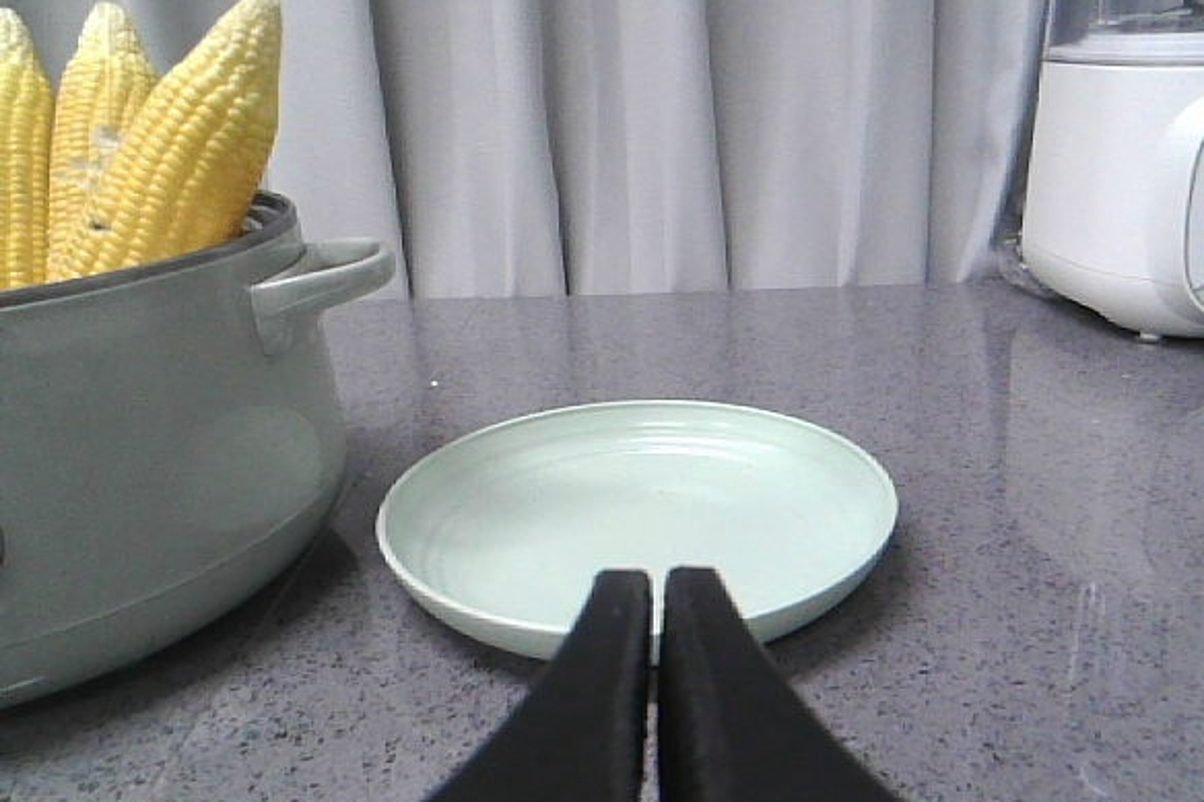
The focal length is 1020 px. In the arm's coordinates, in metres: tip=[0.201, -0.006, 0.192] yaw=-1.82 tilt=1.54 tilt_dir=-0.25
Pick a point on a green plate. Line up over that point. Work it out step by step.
Green plate: pixel (621, 493)
Going straight down, the gripper lands: below the image
Offset right in the image ≈ -0.019 m
Offset up in the image ≈ 0.291 m
Image right, in the arm's axes = (cos(yaw), sin(yaw)) = (cos(-1.82), sin(-1.82)) = (-0.247, -0.969)
Image up, in the arm's axes = (-sin(yaw), cos(yaw)) = (0.969, -0.247)
Move = offset right * image right + offset up * image up = -0.019 * (-0.247, -0.969) + 0.291 * (0.969, -0.247) = (0.287, -0.053) m
Target = tip + move = (0.201, -0.006) + (0.287, -0.053) = (0.488, -0.059) m
Distance to move = sqrt(0.287^2 + (-0.053)^2) = 0.292 m
Lined up to begin with (within 0.02 m)? 0.292 >= 0.02, so no
